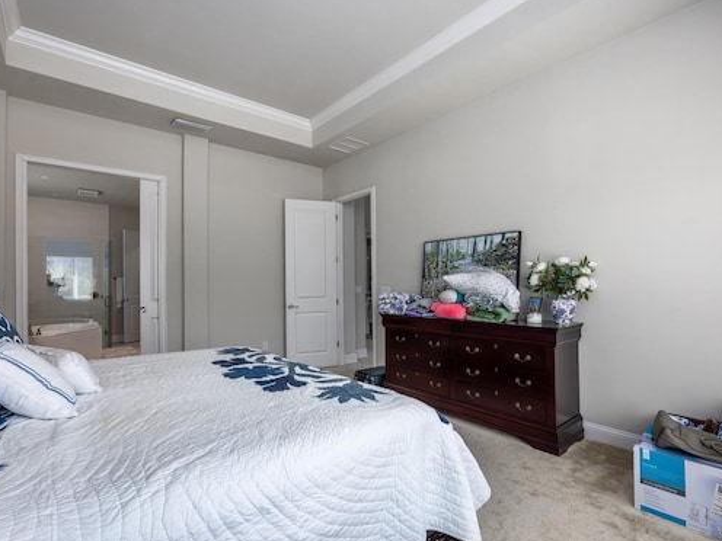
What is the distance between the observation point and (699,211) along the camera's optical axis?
2421 mm

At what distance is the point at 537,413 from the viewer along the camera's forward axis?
260cm

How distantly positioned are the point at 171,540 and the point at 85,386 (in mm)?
1001

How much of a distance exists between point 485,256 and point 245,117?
9.02 ft

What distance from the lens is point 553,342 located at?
2.53 metres

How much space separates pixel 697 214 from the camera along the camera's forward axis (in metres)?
2.43

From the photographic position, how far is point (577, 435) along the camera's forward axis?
9.01ft

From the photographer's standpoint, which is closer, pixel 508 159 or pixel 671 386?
pixel 671 386

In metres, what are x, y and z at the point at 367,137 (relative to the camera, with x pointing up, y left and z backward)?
(1.44, -0.05, -4.19)

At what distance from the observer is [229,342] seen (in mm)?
4369

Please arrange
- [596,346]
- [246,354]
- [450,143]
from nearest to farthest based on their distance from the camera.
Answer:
[246,354] < [596,346] < [450,143]

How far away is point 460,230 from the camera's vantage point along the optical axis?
3.61 metres

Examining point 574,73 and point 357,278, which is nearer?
point 574,73

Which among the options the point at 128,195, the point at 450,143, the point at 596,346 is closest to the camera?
the point at 596,346

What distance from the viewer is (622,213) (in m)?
2.69

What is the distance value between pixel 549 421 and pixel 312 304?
9.82ft

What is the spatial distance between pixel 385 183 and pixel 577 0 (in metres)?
2.32

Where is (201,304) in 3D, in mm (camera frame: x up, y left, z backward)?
(-380, 1766, -4050)

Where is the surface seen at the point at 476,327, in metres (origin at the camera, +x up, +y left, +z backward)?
(-0.43, -0.84, -2.87)

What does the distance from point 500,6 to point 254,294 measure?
360cm

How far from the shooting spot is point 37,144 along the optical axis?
3.15 m

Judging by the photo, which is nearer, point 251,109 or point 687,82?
point 687,82

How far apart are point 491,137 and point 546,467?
2545 mm
